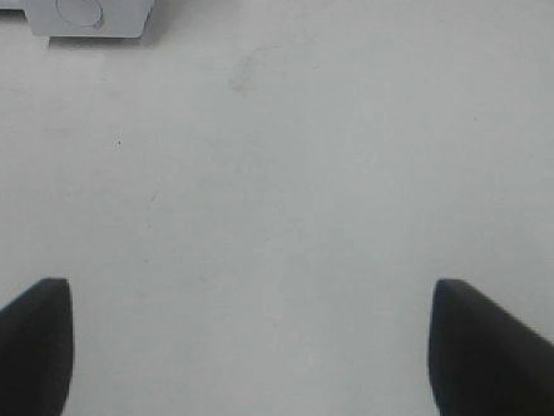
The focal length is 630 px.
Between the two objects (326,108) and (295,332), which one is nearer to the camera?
(295,332)

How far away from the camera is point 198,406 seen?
347 millimetres

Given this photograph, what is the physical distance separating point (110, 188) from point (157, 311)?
102 mm

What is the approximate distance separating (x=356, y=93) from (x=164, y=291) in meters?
0.217

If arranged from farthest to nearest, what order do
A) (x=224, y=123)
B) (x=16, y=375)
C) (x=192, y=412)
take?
(x=224, y=123) > (x=192, y=412) > (x=16, y=375)

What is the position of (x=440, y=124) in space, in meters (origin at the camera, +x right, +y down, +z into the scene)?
(0.122, -0.062, 0.468)

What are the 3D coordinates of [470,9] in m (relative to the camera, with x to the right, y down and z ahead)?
(0.170, -0.175, 0.550)

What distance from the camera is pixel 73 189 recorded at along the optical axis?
43.3 cm

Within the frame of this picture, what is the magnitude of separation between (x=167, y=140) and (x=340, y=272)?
16.3 centimetres

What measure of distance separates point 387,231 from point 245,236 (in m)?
0.093

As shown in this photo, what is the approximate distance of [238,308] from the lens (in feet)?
1.247

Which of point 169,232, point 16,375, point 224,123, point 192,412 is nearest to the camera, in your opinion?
point 16,375

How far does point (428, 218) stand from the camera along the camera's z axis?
41.8cm

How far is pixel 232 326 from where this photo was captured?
1.226 ft

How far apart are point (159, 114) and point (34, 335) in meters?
0.391

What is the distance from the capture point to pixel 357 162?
0.446 meters

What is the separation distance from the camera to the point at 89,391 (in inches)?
13.86

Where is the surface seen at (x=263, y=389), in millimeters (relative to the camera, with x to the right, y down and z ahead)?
(-7, 98, 352)

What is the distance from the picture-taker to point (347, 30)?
1.748 ft

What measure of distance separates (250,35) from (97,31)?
0.419 feet

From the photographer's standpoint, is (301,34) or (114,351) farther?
(301,34)

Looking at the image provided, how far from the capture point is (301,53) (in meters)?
0.516
